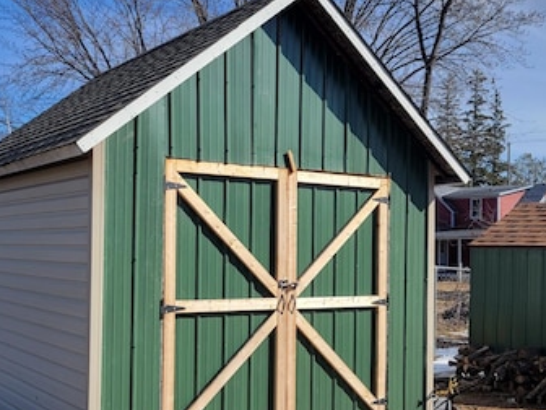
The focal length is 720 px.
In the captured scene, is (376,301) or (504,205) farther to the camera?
(504,205)

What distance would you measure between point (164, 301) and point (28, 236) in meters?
1.76

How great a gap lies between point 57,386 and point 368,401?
293 centimetres

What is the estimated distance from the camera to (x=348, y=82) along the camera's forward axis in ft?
23.3

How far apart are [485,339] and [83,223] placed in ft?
26.1

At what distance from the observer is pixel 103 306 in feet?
18.5

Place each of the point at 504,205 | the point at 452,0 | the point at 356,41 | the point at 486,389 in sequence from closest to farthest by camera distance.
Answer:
1. the point at 356,41
2. the point at 486,389
3. the point at 452,0
4. the point at 504,205

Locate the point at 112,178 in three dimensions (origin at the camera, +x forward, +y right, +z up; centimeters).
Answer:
(576, -124, 20)

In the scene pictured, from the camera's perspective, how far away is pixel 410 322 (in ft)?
24.3

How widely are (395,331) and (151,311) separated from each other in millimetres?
2679

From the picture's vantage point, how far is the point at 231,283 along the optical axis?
6.33 metres

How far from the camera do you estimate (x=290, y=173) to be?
6.66m

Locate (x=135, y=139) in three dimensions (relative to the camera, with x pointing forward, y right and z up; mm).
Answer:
(5898, -1090, 520)

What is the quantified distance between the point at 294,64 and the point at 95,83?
11.7ft

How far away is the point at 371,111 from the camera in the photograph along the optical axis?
724 centimetres

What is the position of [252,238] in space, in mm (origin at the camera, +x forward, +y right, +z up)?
(6478, -178, -302)

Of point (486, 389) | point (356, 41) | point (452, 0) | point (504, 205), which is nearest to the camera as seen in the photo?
point (356, 41)

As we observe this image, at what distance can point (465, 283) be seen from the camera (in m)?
26.7

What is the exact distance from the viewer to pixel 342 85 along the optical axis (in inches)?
278

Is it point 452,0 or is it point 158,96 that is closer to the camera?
point 158,96

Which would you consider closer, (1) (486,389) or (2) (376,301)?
(2) (376,301)

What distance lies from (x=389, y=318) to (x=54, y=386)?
3.24 m

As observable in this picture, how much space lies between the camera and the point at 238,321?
6358 mm
